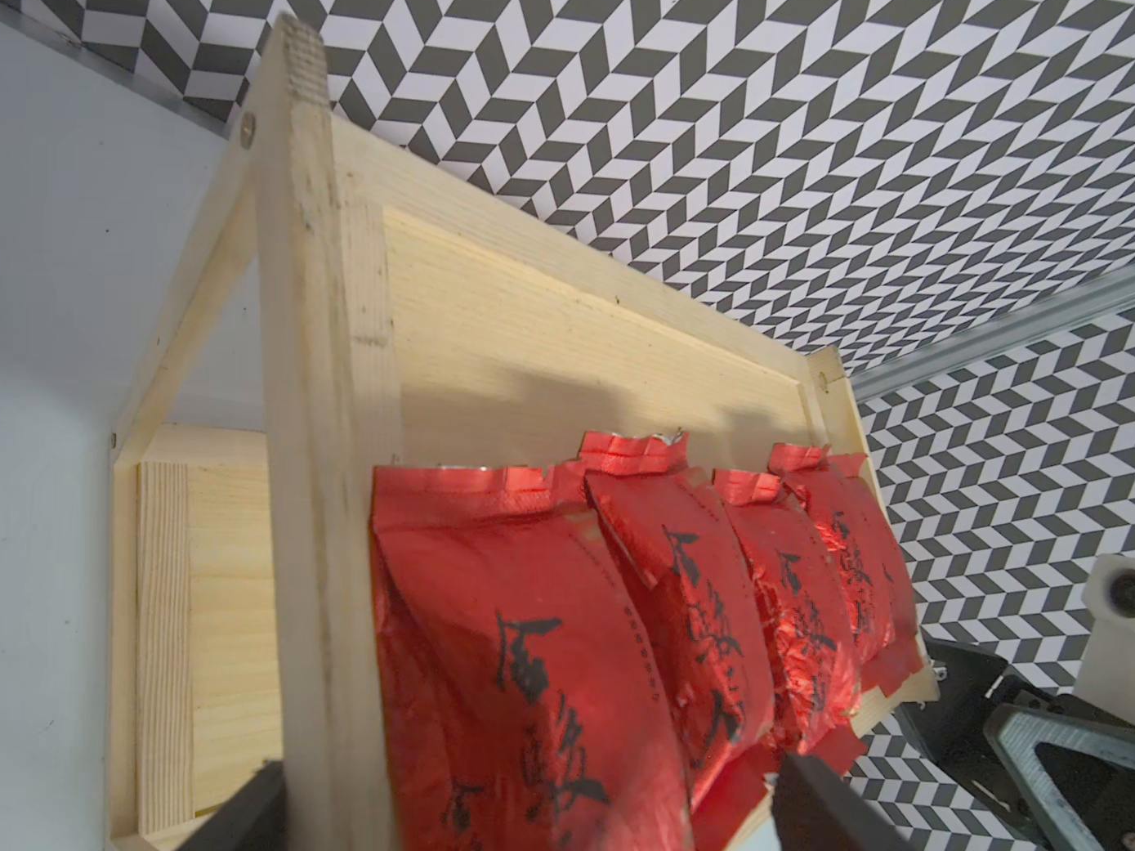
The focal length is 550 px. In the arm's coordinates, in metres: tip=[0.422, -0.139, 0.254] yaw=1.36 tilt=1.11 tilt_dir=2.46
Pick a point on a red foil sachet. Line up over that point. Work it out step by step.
Red foil sachet: pixel (528, 723)
Spot straight below the gripper: (518, 772)
Gap right in the image ≈ -0.013 m
Gap up in the image ≈ 0.006 m
Image right, in the arm's axes = (cos(yaw), sin(yaw)) = (cos(1.36), sin(1.36)) = (0.209, 0.978)
Image up, in the arm's axes = (-sin(yaw), cos(yaw)) = (-0.978, 0.209)
Move = gap right × image right + gap up × image up = -0.013 × (0.209, 0.978) + 0.006 × (-0.978, 0.209) = (-0.009, -0.011) m
New position = tip + move = (0.422, -0.139) + (-0.009, -0.011) = (0.413, -0.150) m
Length of the move = √((-0.009)² + (-0.011)²) = 0.014 m
Lined up to begin with (within 0.02 m)? 0.014 < 0.02, so yes
